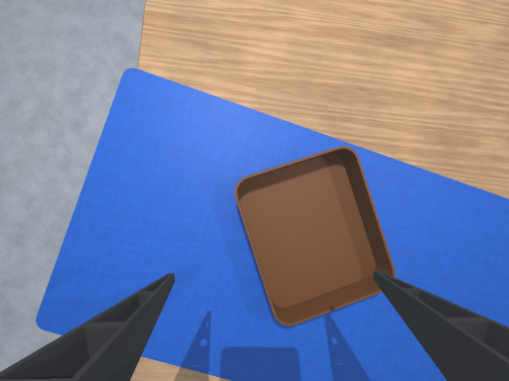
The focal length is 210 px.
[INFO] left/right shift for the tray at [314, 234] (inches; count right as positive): 2
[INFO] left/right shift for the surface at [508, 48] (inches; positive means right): 11
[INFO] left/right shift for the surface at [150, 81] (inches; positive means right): -4
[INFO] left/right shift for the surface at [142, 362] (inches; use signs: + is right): -5
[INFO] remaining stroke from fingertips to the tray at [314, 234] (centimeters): 11
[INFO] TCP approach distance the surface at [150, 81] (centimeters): 14
